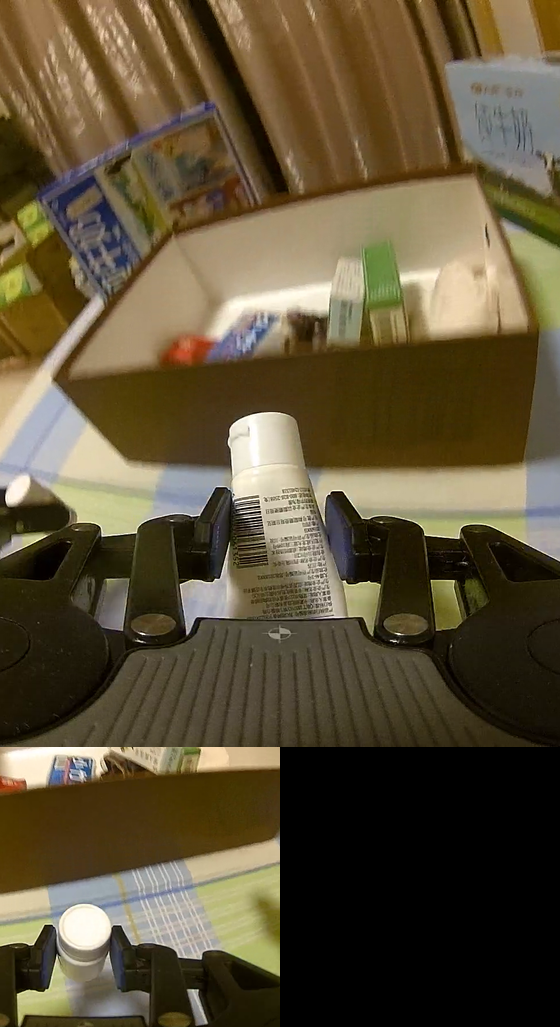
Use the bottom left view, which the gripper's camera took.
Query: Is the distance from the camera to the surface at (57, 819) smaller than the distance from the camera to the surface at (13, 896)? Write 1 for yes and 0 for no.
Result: 1
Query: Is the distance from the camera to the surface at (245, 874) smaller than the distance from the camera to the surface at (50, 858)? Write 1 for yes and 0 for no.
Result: 0
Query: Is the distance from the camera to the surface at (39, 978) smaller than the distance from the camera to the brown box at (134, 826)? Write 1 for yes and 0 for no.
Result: 1
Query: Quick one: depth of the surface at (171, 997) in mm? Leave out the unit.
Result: 76
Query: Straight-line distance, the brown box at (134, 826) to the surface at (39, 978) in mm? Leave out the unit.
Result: 179
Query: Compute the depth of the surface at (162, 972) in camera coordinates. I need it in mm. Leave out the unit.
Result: 89
